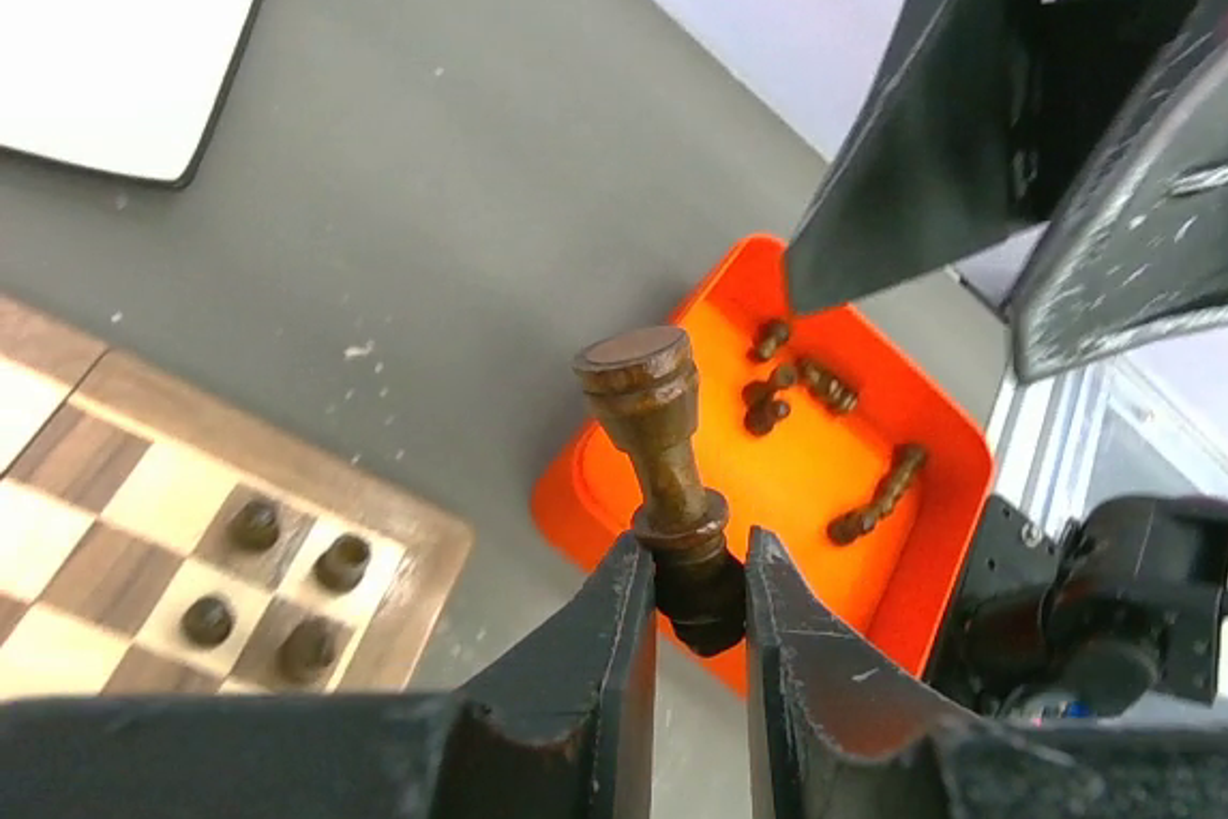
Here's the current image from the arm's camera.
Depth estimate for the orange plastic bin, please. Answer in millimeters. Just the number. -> 451
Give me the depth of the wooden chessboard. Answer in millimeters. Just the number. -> 277
